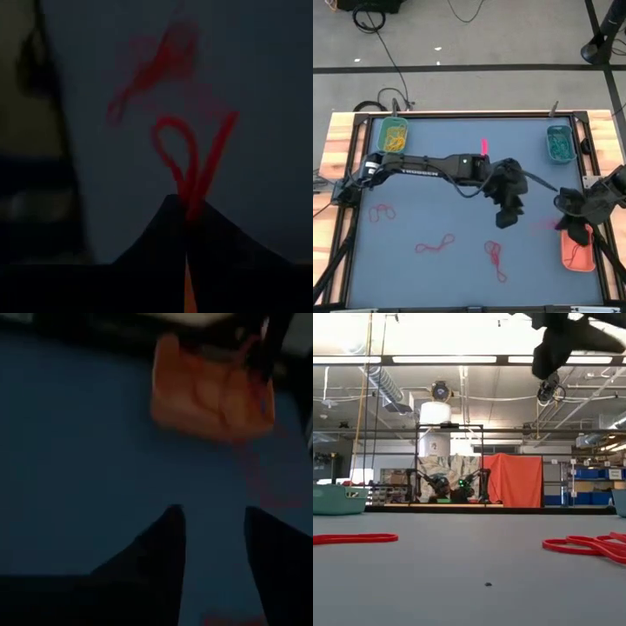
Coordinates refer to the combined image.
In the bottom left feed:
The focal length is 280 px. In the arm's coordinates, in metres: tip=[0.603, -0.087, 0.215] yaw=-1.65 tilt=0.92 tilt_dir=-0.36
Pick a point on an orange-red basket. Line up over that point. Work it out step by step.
Orange-red basket: at (212, 390)
Spot straight below the gripper: (134, 588)
Error right in the picture ≈ 0.079 m
Error up in the picture ≈ 0.261 m
Picture right, in the arm's axes = (cos(yaw), sin(yaw)) = (cos(-1.65), sin(-1.65)) = (-0.079, -0.997)
Picture up, in the arm's axes = (-sin(yaw), cos(yaw)) = (0.997, -0.079)
Move = error right × picture right + error up × picture up = 0.079 × (-0.079, -0.997) + 0.261 × (0.997, -0.079) = (0.254, -0.099) m
Goal = tip + move = (0.603, -0.087) + (0.254, -0.099) = (0.857, -0.186) m
Distance to move = √(0.254² + (-0.099)²) = 0.273 m
Lined up before moving (within 0.02 m)? 0.273 ≥ 0.02, so no
